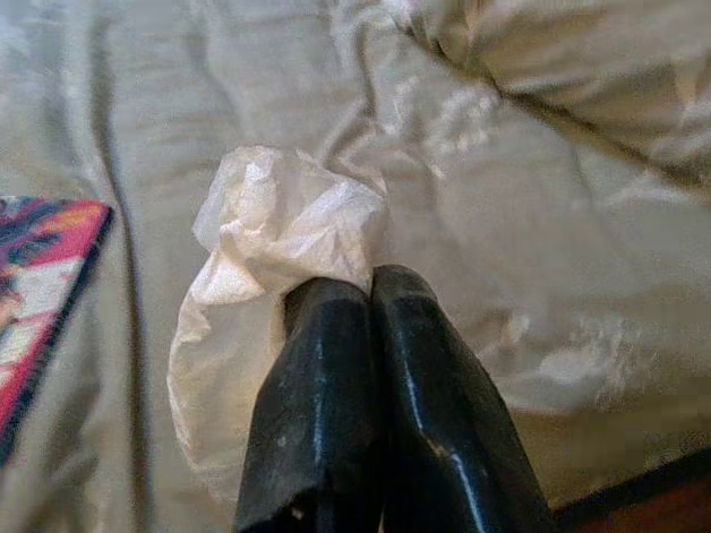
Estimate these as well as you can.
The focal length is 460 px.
| the crumpled white tissue camera depth | 9.4 centimetres |
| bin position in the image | no bin visible |
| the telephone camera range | no telephone in this image |
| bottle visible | no |
